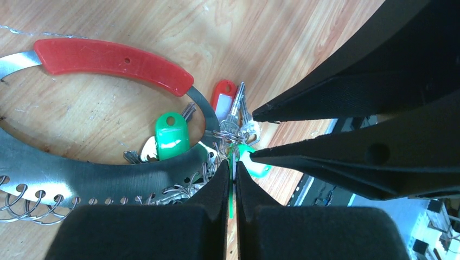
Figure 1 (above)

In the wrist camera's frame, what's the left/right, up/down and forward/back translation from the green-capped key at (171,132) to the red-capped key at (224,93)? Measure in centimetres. 3.4 cm to the right / 3.0 cm up / 2.5 cm forward.
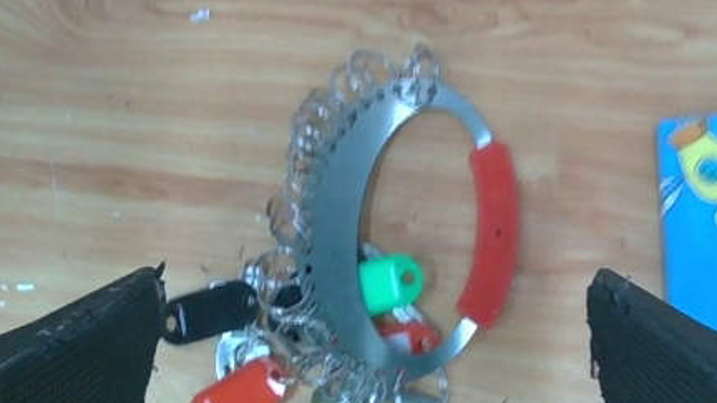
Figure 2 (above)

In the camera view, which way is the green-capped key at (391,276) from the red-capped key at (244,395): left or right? Right.
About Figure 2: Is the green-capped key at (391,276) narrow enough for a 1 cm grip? No.
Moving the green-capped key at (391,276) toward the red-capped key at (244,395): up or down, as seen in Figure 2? Down.
